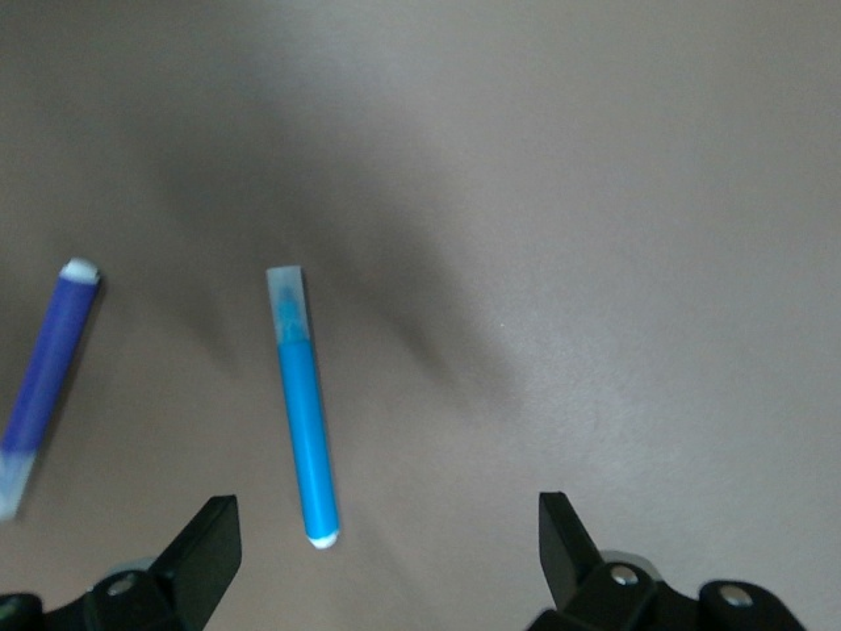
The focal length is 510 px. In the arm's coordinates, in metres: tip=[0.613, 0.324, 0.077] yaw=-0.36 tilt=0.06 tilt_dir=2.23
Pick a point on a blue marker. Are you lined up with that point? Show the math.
Blue marker: pixel (304, 409)
Going straight down, the gripper lands at: (408, 429)
Offset right in the picture ≈ -0.046 m
Offset up in the picture ≈ 0.014 m
Picture right, in the arm's axes = (cos(yaw), sin(yaw)) = (cos(-0.36), sin(-0.36)) = (0.936, -0.352)
Picture up, in the arm's axes = (-sin(yaw), cos(yaw)) = (0.352, 0.936)
Move = offset right × picture right + offset up × picture up = -0.046 × (0.936, -0.352) + 0.014 × (0.352, 0.936) = (-0.038, 0.029) m
Goal = tip + move = (0.613, 0.324) + (-0.038, 0.029) = (0.575, 0.353) m
Length of the move = √((-0.038)² + 0.029²) = 0.048 m
Lined up (within 0.02 m)? 0.048 ≥ 0.02, so no
